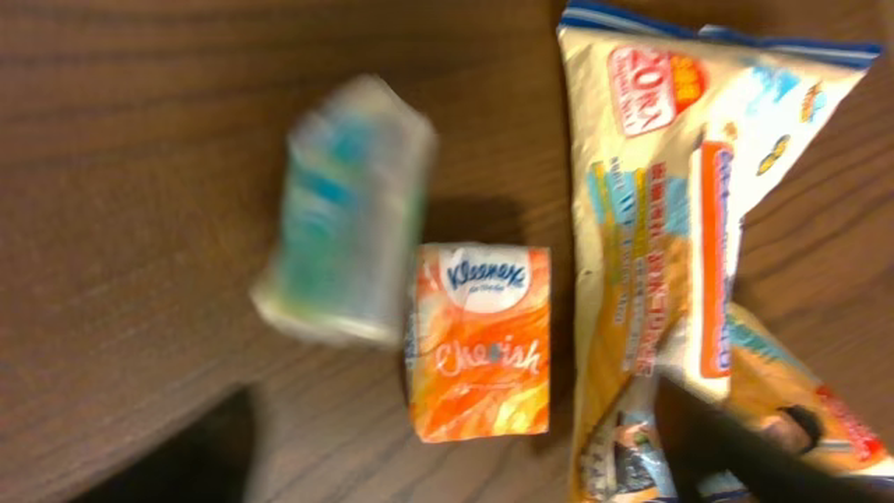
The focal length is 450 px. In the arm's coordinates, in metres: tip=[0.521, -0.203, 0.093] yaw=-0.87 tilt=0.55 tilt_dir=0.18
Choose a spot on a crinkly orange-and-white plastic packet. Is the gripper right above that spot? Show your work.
Crinkly orange-and-white plastic packet: at (479, 320)
Going straight down, the gripper lands at: (375, 341)
Error right in the image ≈ 0.034 m
Error up in the image ≈ 0.011 m
Image right, in the arm's axes = (cos(yaw), sin(yaw)) = (cos(-0.87), sin(-0.87)) = (0.645, -0.764)
Image up, in the arm's axes = (-sin(yaw), cos(yaw)) = (0.764, 0.645)
Move = error right * image right + error up * image up = 0.034 * (0.645, -0.764) + 0.011 * (0.764, 0.645) = (0.030, -0.019) m
Goal = tip + move = (0.521, -0.203) + (0.030, -0.019) = (0.551, -0.222) m
Length of the move = sqrt(0.030^2 + (-0.019)^2) = 0.036 m
Lined up (within 0.02 m)? 0.036 >= 0.02, so no
